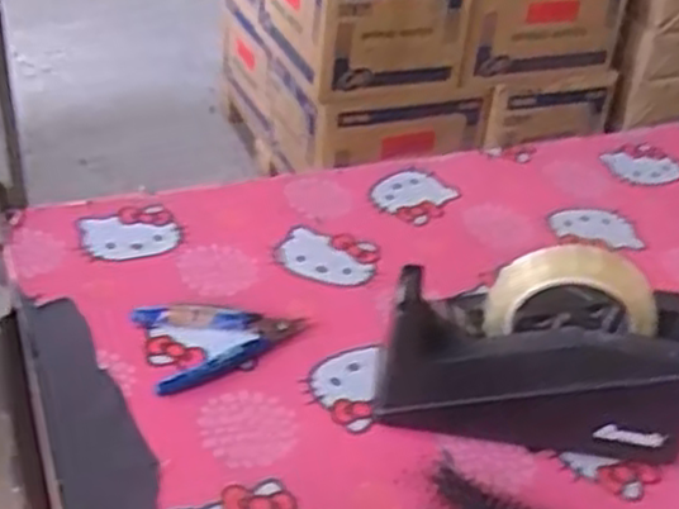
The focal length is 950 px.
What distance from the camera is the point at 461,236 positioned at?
840 millimetres

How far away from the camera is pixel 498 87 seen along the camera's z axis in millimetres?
2318

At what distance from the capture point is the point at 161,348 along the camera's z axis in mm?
675

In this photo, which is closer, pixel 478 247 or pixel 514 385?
pixel 514 385

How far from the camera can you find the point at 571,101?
247.4 centimetres

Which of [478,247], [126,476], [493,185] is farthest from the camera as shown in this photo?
[493,185]

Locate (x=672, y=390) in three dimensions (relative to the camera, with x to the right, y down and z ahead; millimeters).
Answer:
(206, 84, 584)

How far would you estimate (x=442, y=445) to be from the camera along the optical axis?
623mm

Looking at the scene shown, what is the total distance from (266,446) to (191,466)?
0.050 metres

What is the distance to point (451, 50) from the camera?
7.283ft

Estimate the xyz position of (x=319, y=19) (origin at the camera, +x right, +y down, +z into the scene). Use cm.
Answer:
(-4.1, -51.3, 206.2)

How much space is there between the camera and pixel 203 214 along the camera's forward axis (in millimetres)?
829

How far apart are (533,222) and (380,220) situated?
147 millimetres

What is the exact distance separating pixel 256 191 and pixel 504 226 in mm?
229

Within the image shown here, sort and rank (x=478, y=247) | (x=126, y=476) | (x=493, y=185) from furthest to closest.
(x=493, y=185) → (x=478, y=247) → (x=126, y=476)

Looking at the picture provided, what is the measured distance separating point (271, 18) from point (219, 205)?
1.602m

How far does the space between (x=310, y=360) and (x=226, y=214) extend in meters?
0.207

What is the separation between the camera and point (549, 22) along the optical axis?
2.248m

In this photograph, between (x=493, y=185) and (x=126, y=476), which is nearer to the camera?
(x=126, y=476)

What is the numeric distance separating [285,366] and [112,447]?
0.130 meters

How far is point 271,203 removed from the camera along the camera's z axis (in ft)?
2.791

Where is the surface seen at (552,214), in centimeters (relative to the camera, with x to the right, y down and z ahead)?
(20.1, -3.8, 88.6)
